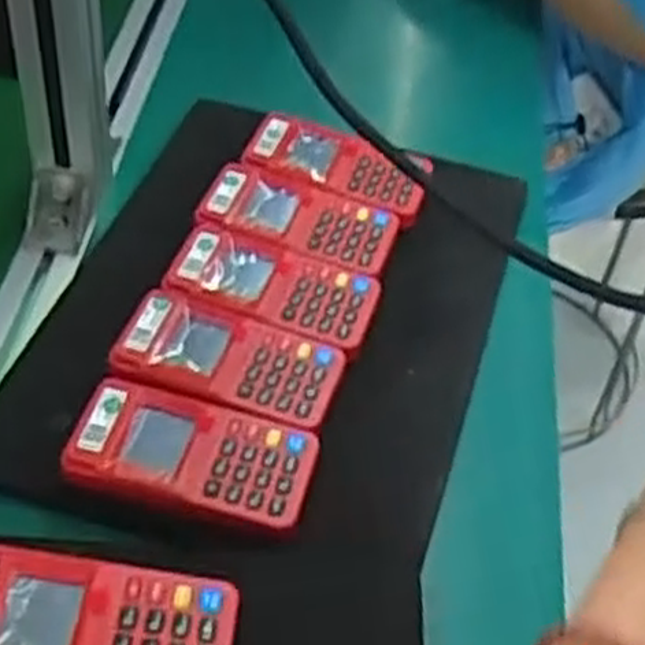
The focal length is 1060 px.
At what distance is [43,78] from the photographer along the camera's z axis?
30.32 inches

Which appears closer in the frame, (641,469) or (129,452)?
(129,452)

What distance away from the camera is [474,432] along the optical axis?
22.16 inches

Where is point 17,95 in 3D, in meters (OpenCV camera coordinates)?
(-0.226, -0.168, 0.786)

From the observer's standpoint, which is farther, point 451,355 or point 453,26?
point 453,26

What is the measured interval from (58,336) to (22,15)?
0.795 ft

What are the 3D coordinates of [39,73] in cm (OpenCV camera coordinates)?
(-20.4, -18.0, 76.5)

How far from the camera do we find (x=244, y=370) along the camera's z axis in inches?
22.59

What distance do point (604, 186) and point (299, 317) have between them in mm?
520

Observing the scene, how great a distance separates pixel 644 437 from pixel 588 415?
120 millimetres

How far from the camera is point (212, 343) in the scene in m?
0.59

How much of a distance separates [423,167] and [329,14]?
0.38m

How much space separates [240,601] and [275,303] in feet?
0.66

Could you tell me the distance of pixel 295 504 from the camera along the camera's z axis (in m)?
0.53

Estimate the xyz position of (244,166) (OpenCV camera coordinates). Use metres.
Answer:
(-0.050, -0.099, 0.673)

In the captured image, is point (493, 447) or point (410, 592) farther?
point (493, 447)

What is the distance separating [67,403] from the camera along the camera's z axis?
0.60 m

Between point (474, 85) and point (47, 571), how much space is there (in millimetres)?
718

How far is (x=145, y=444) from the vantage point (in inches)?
21.19

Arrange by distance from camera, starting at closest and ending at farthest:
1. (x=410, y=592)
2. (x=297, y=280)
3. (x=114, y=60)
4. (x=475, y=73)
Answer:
1. (x=410, y=592)
2. (x=297, y=280)
3. (x=114, y=60)
4. (x=475, y=73)

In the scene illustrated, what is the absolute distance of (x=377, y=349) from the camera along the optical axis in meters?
0.60

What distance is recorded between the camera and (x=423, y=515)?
0.55m

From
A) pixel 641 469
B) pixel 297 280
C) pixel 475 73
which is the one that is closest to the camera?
pixel 297 280
